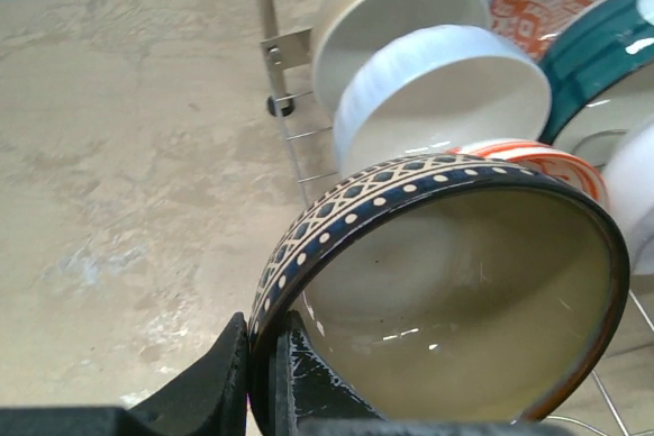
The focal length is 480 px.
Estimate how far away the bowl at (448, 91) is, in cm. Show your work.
Actual span ≈ 10.0 cm
Edge pixels: (336, 112), (541, 71)
Span in pixels = sqrt((541 - 336)^2 + (112 - 71)^2) = 209 px
Depth = focal length * actual span / span in pixels = 480 * 10.0 / 209 = 23.0 cm
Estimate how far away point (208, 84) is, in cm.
43.5
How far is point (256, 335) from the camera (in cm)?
11.9
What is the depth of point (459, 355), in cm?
17.2
